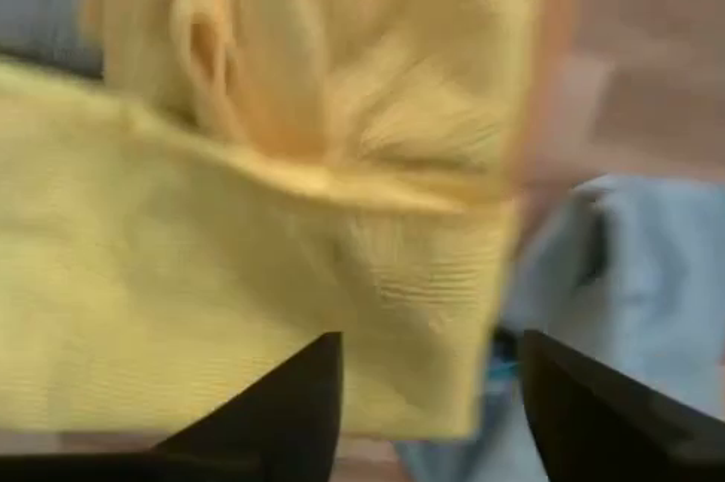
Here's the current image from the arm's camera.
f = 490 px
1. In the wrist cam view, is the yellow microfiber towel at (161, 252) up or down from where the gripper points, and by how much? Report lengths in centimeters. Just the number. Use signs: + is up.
+0.7
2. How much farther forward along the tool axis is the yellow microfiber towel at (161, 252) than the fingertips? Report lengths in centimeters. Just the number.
4.9
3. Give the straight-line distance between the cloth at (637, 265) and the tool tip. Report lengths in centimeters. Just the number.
13.9
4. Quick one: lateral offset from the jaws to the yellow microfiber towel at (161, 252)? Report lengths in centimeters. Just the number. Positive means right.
-8.2
